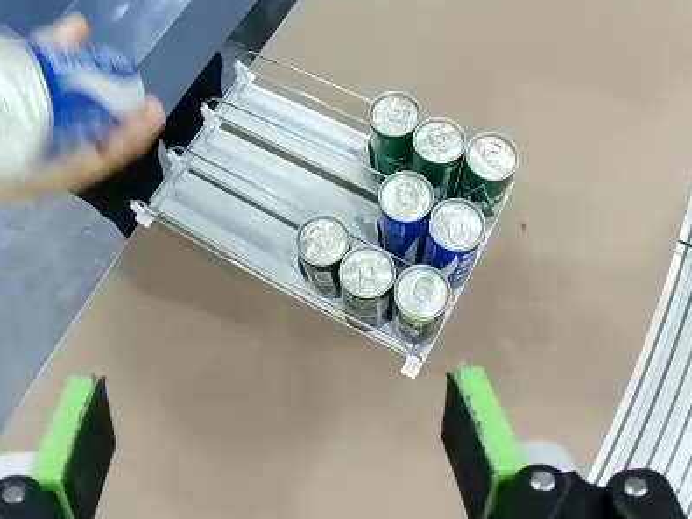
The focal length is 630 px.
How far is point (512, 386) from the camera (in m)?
0.618
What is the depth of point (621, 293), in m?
0.638
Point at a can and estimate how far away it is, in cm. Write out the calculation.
Position in the image: (407, 191)
Opposite edges: (381, 209), (425, 221)
Size in the image = √((425 - 381)² + (221 - 209)²) = 46 px
Actual size ≈ 4.2 cm
Depth = focal length · actual size / size in the image = 630 · 4.2 / 46 = 57.5 cm
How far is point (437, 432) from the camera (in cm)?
61.1
